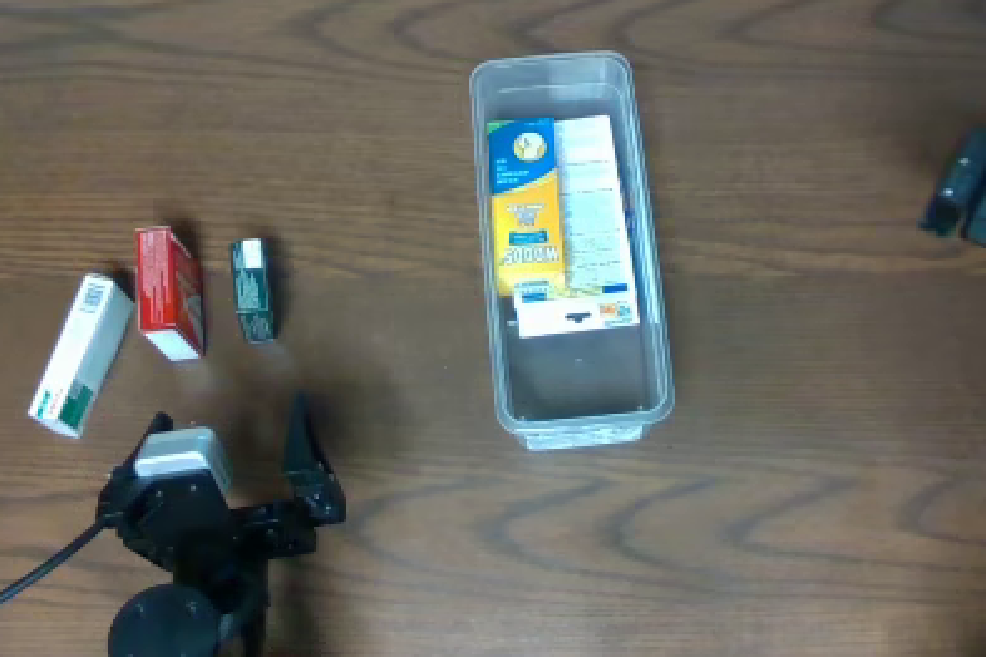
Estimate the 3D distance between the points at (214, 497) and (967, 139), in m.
0.515
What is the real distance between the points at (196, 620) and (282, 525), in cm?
10.9
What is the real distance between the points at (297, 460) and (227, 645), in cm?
13.1
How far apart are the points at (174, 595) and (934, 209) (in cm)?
50.0
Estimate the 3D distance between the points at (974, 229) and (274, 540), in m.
0.470
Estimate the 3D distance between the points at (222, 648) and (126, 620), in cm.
5.1
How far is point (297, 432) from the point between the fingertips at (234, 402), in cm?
6.8
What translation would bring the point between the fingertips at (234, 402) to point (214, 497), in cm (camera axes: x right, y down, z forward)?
0.3, 5.6, -5.7
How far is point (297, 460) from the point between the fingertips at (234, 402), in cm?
8.8
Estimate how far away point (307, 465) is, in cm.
70.3
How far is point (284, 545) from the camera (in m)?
0.730
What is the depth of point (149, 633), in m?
0.595
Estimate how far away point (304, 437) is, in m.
0.722
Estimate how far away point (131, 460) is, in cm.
72.7
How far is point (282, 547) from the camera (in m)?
0.734
